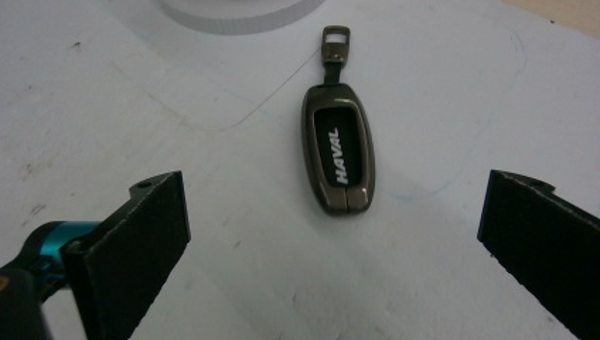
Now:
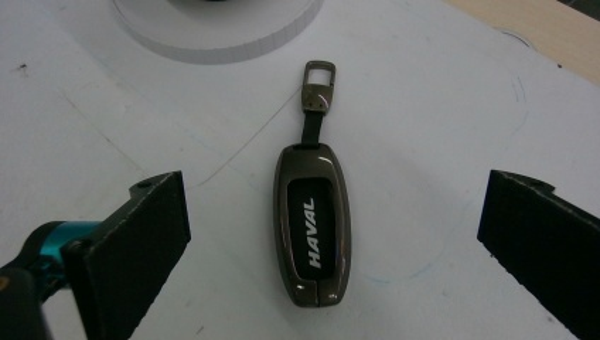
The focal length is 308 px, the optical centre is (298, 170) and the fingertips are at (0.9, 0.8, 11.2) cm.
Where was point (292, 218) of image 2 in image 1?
[319, 142]
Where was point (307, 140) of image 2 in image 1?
[328, 81]
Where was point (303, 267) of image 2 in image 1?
[332, 182]
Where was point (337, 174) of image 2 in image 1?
[358, 106]
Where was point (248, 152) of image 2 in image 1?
[275, 99]
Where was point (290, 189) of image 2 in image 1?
[317, 118]
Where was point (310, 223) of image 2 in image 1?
[336, 147]
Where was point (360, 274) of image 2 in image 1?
[384, 192]
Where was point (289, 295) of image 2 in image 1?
[320, 206]
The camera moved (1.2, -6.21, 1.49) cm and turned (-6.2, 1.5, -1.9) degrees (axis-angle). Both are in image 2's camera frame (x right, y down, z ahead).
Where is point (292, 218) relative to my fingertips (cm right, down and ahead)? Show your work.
Match in image 1: (319, 142)
Lens distortion: small
Without the rotation = (319, 142) rotated by (6.2, -1.5, 1.9) degrees = (313, 109)
Disparity in y = 109 - 218 = -109 px
Pixels from centre = 109 - 170 = -61 px
Depth = (focal length * move down - pixels from centre * move ahead) / disparity = (308 * (-6.21) - (-61) * 1.49) / (-109) = (-1912.68 - (-90.89)) / (-109) = -1821.79 / (-109) = 16.7 cm
Right of the camera = (x - centre x) * depth / focal length = (292 - 298) * 16.7 / 308 = -0.3 cm
Down from the camera = (y - centre y) * depth / focal length = (218 - 170) * 16.7 / 308 = 2.6 cm
Offset = (right, down, depth) - fingertips = (-0.3, 2.6, 16.7) - (0.9, 0.8, 11.2) = (-1.2, 1.8, 5.5) cm
If I closed now, would that point be between the fingertips? no
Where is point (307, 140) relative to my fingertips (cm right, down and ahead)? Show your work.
Match in image 1: (328, 81)
Lens distortion: small
Without the rotation = (328, 81) rotated by (6.2, -1.5, 1.9) degrees = (324, 45)
Disparity in y = 45 - 140 = -95 px
Pixels from centre = 45 - 170 = -125 px
Depth = (focal length * move down - pixels from centre * move ahead) / disparity = (308 * (-6.21) - (-125) * 1.49) / (-95) = (-1912.68 - (-186.25)) / (-95) = -1726.43 / (-95) = 18.2 cm
Right of the camera = (x - centre x) * depth / focal length = (307 - 298) * 18.2 / 308 = 0.5 cm
Down from the camera = (y - centre y) * depth / focal length = (140 - 170) * 18.2 / 308 = -1.8 cm
Offset = (right, down, depth) - fingertips = (0.5, -1.8, 18.2) - (0.9, 0.8, 11.2) = (-0.4, -2.6, 7.0) cm
If I closed now, would that point be between the fingertips? no
